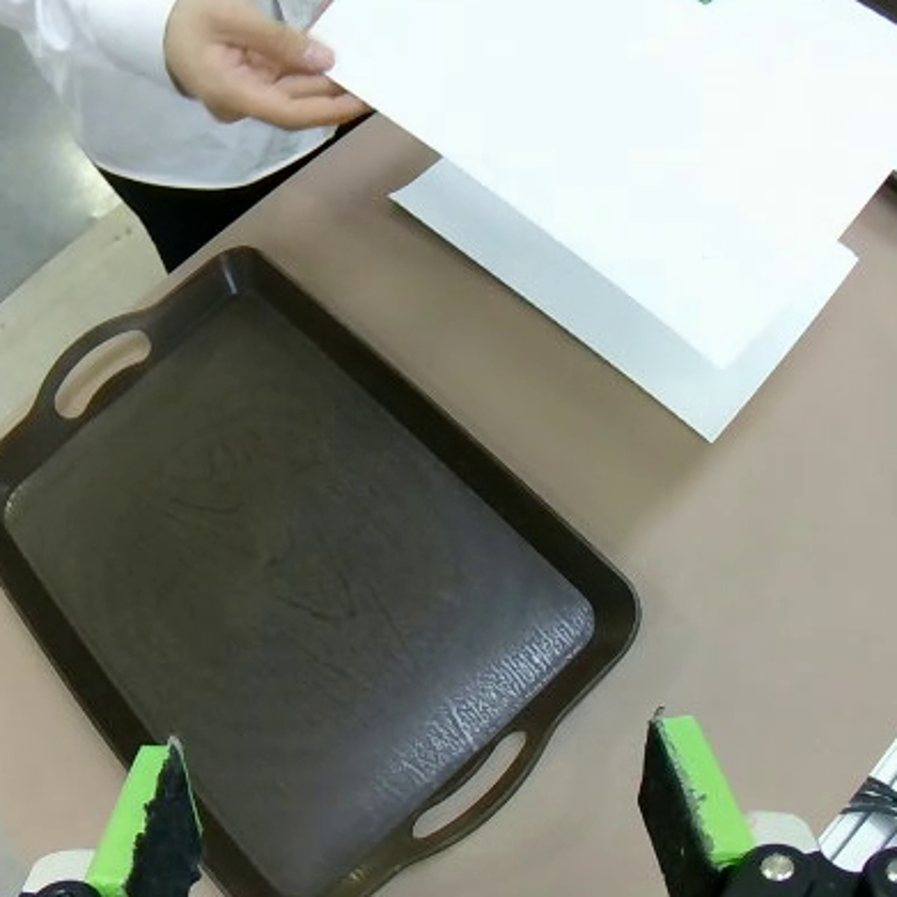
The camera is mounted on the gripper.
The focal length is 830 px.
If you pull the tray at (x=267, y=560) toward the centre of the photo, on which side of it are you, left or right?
right
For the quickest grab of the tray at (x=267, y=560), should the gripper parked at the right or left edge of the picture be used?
left
